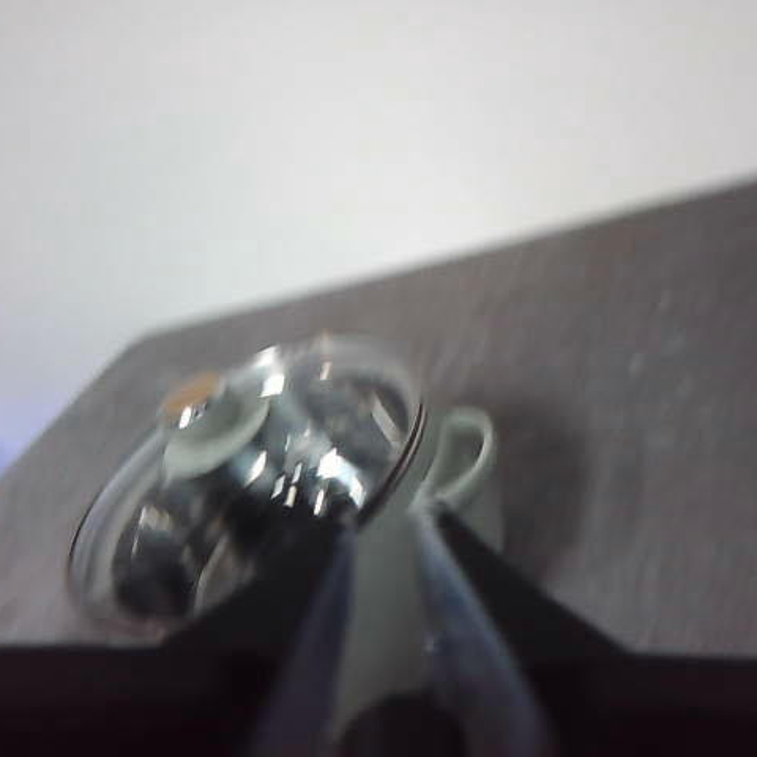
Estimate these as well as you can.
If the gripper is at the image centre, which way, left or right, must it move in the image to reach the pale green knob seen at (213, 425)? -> left
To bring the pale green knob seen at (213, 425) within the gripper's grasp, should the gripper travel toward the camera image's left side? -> yes
